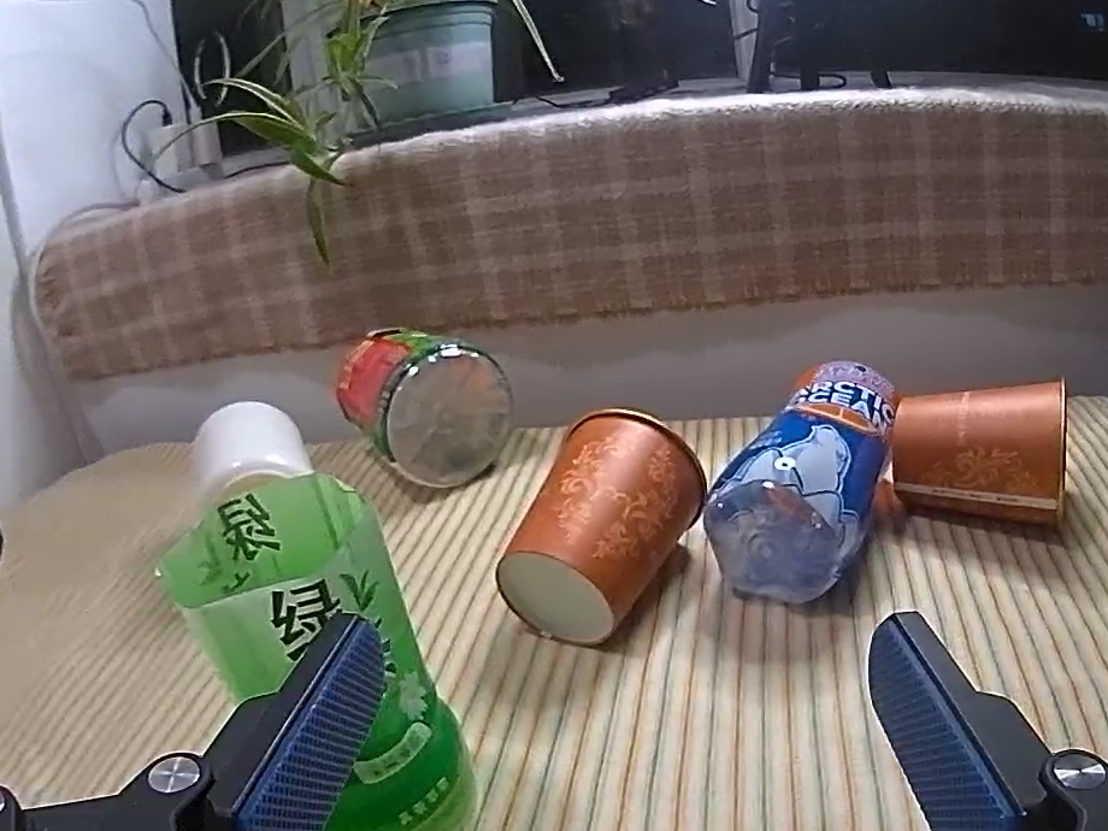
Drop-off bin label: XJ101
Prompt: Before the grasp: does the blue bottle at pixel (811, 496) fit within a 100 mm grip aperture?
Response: yes

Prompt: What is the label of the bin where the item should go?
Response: The bin label is XJ101.

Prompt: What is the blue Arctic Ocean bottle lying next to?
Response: It is lying between two orange-brown paper cups.

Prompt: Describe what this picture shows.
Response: Two gripper jaws reach over a striped cloth surface scattered with paper cups and plastic bottles, with a potted plant on a ledge behind.

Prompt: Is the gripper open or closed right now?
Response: The gripper is open.

